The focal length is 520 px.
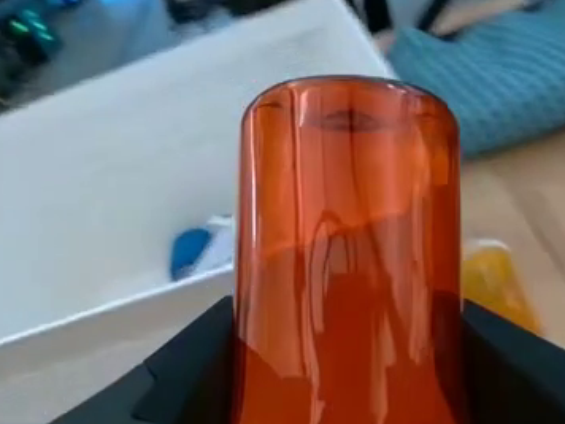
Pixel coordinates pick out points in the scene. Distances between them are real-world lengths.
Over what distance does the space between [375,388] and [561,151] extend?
517mm

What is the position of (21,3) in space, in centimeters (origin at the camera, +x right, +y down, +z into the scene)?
(-220.0, -175.1, 434.3)

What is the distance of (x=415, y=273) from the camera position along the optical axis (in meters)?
0.085

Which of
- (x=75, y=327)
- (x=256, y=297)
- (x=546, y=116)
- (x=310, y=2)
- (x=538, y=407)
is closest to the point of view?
(x=538, y=407)

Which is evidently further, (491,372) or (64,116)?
(64,116)

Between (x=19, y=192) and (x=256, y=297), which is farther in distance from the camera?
(x=19, y=192)

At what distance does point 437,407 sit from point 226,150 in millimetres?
425

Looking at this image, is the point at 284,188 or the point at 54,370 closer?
the point at 284,188

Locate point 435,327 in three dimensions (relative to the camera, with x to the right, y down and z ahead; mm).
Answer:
(25, 19, 84)

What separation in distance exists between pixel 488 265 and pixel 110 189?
35.1 cm

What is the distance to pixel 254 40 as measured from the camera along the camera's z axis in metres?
0.435

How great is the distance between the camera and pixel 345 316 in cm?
8.2

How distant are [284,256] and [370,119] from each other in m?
0.028

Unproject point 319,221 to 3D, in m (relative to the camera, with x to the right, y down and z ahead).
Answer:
(0.006, 0.002, 0.086)

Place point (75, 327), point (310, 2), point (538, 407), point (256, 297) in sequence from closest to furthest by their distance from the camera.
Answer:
point (538, 407) → point (256, 297) → point (75, 327) → point (310, 2)

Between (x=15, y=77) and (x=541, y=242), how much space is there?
454.2cm

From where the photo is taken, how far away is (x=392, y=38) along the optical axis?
69.1 centimetres

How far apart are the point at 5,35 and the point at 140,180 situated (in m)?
4.422

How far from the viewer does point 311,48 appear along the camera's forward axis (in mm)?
441

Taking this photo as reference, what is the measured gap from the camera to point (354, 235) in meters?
0.085

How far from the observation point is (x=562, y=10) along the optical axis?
60.6 centimetres

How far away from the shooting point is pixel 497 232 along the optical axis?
464 mm

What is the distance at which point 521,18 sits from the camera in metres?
0.620
